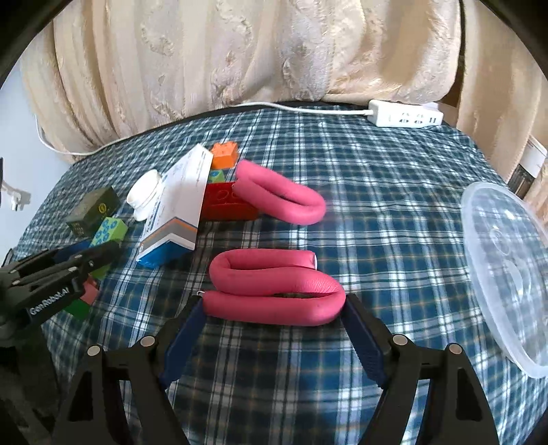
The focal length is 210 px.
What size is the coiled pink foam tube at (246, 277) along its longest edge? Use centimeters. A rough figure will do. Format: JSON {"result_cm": 7}
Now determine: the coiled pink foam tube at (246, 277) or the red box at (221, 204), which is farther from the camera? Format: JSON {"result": "red box"}
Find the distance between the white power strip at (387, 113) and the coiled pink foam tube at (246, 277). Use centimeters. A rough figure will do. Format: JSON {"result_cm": 35}
